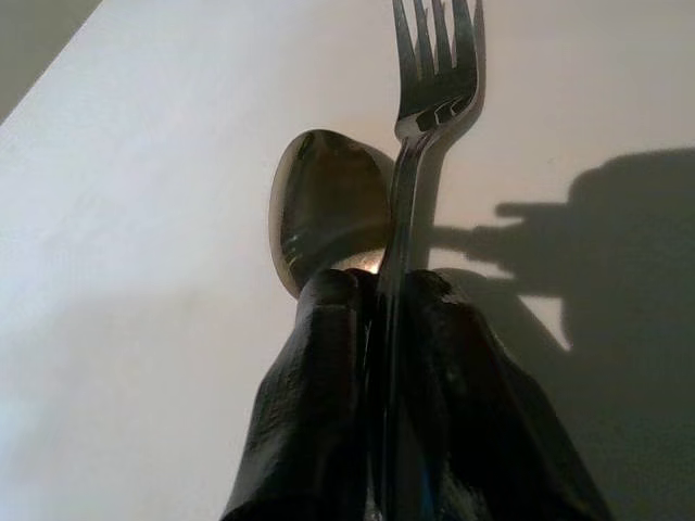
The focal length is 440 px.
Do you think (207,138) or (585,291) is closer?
(585,291)

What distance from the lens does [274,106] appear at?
0.16 meters

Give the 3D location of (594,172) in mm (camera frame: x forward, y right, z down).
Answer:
(105, 59, -20)

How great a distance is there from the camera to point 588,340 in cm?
9.0

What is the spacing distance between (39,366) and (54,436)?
2.7cm

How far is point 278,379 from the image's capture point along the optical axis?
6.6 centimetres

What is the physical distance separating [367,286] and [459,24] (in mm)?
91

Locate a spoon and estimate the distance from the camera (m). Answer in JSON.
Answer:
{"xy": [326, 205], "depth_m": 0.117}

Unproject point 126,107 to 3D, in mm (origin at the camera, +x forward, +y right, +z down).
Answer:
(215, -108, -72)

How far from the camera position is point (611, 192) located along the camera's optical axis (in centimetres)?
10.1

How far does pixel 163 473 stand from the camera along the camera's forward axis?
108mm

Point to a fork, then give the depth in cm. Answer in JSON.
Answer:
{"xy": [428, 119], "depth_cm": 12.6}

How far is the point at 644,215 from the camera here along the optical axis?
0.10 metres

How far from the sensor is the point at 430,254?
11.0 centimetres

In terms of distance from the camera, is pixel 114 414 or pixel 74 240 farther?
pixel 74 240

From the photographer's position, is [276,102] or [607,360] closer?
[607,360]

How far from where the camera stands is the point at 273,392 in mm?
64

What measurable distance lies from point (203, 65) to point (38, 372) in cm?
14.5

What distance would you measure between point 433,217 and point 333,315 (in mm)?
46
